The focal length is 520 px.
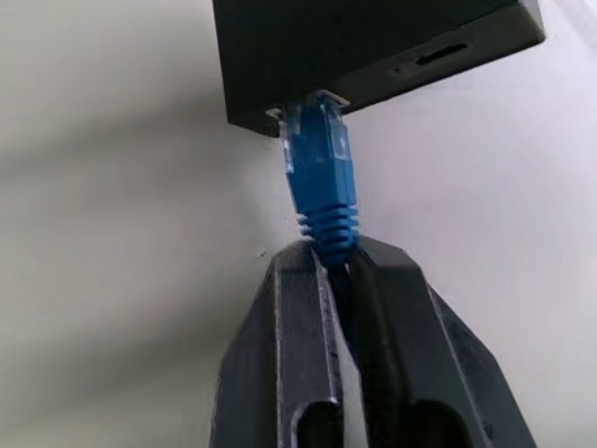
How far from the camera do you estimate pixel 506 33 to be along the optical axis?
3.22 inches

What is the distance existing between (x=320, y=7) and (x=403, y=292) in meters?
0.05

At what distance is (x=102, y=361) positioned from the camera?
0.10 m

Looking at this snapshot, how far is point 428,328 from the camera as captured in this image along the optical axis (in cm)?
6.9

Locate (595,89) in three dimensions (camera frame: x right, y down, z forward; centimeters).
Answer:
(7.3, -3.3, 13.2)

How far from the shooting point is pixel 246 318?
73 millimetres

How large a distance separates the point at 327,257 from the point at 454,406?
0.122 feet

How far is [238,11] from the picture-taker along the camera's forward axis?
101 mm

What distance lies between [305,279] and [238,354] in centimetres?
2.0

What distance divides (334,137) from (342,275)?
0.03m

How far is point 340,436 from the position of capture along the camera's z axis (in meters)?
0.07

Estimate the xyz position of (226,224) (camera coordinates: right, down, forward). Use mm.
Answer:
(-16, 0, 110)

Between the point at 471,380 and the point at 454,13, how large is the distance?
52 mm

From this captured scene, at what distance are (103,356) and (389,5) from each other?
0.268 feet

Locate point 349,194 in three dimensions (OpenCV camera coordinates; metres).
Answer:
(0.009, -0.005, 0.091)

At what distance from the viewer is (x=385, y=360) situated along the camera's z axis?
66 mm

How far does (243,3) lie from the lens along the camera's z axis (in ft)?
0.33

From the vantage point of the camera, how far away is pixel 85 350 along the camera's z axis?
9.8 centimetres
